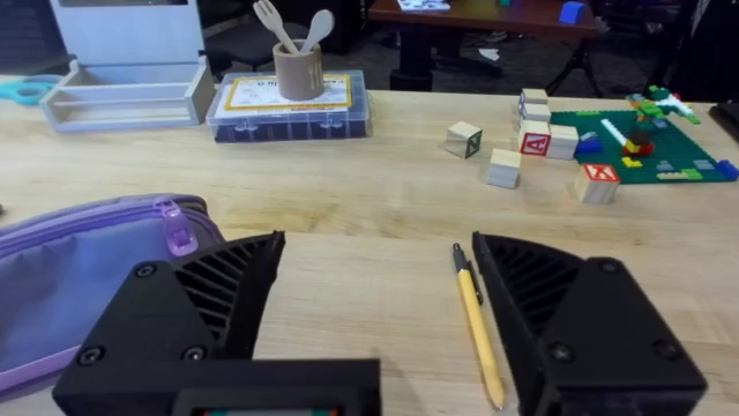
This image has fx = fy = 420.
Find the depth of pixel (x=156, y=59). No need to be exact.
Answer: About 60 cm
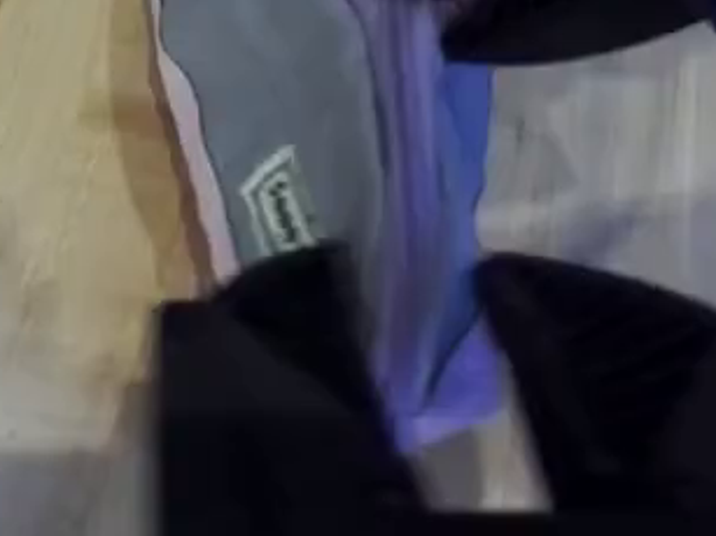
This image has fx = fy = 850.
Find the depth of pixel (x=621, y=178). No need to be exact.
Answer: About 36 cm
